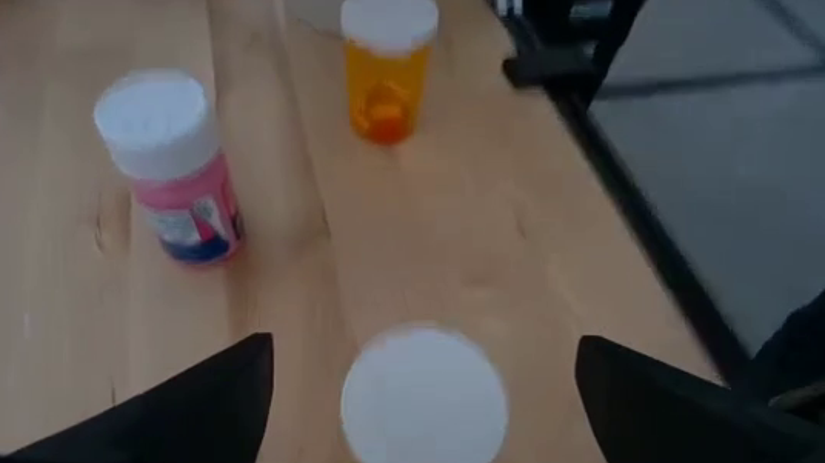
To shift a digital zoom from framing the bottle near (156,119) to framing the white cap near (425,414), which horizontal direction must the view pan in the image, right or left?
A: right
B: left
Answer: A
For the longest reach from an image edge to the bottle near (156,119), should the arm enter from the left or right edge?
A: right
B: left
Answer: A
